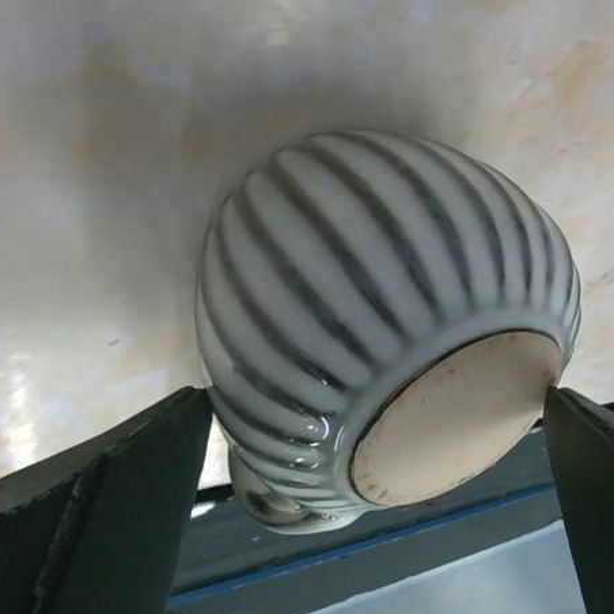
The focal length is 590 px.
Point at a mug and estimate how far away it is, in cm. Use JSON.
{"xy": [387, 315], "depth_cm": 11.6}
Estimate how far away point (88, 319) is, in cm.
16.3
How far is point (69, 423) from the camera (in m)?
0.18
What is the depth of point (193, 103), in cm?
14.1
